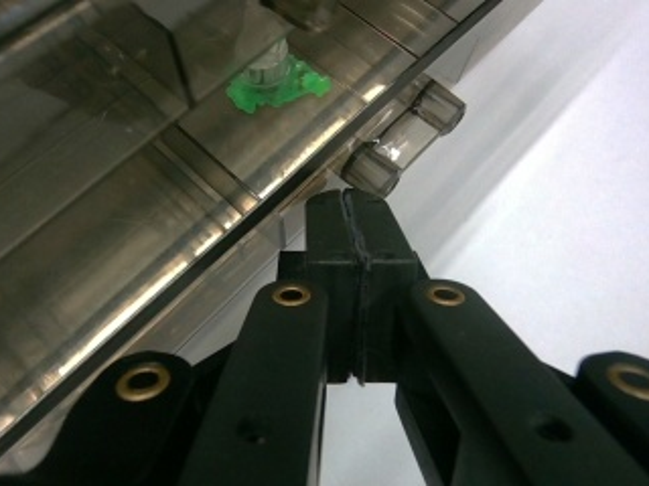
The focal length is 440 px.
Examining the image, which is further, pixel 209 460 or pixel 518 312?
pixel 518 312

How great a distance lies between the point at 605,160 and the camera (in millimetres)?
171

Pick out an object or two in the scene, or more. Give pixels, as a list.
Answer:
- small clear latch (406, 132)

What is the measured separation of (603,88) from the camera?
18.3 cm

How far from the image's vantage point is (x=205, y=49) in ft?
0.242

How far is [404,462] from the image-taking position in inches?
5.06

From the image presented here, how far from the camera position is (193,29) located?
69mm

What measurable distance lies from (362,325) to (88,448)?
5.0 cm

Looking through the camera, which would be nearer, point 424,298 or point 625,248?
point 424,298

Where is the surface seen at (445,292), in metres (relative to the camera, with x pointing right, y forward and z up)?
(0.022, 0.081, -0.009)

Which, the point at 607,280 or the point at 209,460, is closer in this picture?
the point at 209,460

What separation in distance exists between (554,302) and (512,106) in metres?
0.079

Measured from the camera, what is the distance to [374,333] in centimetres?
8.6

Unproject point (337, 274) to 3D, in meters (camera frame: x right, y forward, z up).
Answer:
(0.002, 0.085, -0.006)

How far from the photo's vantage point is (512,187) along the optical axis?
16.4 cm

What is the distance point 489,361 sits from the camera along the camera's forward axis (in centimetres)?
6.2

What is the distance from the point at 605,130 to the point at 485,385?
161mm

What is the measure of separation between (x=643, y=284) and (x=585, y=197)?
0.036m
